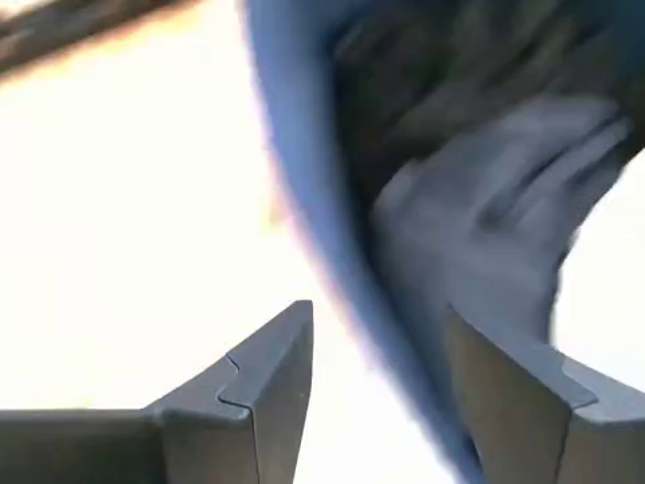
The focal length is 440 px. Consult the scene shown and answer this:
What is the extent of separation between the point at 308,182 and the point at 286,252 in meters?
0.23

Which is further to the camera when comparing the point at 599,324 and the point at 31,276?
the point at 31,276

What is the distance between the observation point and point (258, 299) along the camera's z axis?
0.45 metres

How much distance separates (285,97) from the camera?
25.8 cm

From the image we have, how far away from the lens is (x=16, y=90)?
57.5 cm

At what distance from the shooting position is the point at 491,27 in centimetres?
31.7

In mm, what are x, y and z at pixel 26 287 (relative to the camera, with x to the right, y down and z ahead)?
(-332, 51, 498)

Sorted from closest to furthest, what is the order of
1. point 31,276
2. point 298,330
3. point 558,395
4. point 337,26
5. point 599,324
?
point 558,395, point 298,330, point 599,324, point 337,26, point 31,276

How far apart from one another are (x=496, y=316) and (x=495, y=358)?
16.5 cm

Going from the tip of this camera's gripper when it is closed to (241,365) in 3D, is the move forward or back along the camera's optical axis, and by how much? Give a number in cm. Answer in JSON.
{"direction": "back", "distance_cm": 3.7}

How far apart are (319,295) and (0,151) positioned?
1.457ft

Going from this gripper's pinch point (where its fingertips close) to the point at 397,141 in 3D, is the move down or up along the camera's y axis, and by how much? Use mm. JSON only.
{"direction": "up", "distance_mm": 86}

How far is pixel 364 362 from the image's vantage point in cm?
42.2

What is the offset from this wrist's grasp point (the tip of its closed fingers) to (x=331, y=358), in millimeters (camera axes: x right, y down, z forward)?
(-6, 95, 318)

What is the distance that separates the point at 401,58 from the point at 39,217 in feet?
1.48

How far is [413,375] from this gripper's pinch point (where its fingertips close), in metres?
0.12

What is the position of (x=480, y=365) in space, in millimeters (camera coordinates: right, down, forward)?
(31, 24, 83)

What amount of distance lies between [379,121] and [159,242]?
0.979 feet

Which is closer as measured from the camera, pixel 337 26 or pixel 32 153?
pixel 337 26

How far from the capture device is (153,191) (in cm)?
50.5

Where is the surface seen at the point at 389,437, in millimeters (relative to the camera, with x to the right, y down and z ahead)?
(62, 183, 402)

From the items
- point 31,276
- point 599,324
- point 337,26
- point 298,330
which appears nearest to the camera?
point 298,330

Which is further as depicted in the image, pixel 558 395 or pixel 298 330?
pixel 298 330

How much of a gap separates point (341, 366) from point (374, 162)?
0.713 ft

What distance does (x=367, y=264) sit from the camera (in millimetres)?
268

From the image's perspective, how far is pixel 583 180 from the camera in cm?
25.0

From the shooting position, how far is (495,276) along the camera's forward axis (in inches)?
9.17
